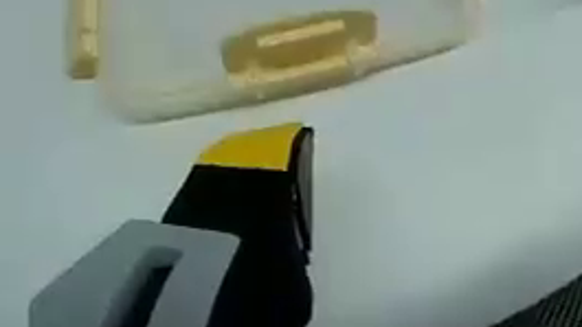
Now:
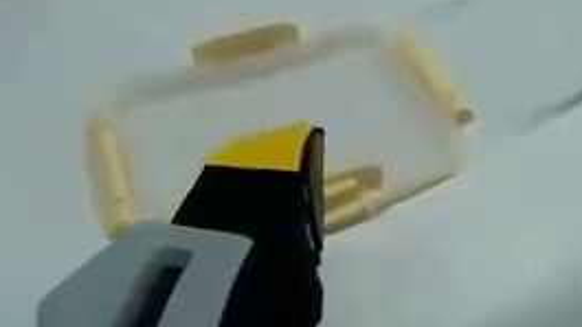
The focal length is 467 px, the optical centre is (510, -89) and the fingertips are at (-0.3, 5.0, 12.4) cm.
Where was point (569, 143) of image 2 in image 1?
out of view
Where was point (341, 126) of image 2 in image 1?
out of view
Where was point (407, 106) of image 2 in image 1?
out of view
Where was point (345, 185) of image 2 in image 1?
[330, 27]
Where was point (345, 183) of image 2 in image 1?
[330, 25]
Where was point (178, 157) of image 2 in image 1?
out of view
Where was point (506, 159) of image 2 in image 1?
[522, 36]
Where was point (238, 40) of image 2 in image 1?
out of view
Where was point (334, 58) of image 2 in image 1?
out of view
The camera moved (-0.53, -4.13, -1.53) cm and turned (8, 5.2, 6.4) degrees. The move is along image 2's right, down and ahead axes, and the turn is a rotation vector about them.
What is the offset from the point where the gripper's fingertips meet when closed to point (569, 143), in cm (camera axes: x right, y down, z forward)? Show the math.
Same point in image 1: out of view, so can't triangulate
Estimated depth: about 24.3 cm
Right of the camera: about 3.4 cm
Down from the camera: about 13.3 cm
From the fingertips = (right, down, depth) - fingertips = (3.4, 13.3, 24.3) - (-0.3, 5.0, 12.4) = (3.7, 8.3, 11.9) cm
Between the fingers? no
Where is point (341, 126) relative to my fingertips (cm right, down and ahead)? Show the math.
Same point in image 1: out of view, so can't triangulate
Estimated depth: about 21.2 cm
Right of the camera: about -8.7 cm
Down from the camera: about 11.1 cm
From the fingertips = (right, down, depth) - fingertips = (-8.7, 11.1, 21.2) - (-0.3, 5.0, 12.4) = (-8.4, 6.1, 8.8) cm
Between the fingers? no
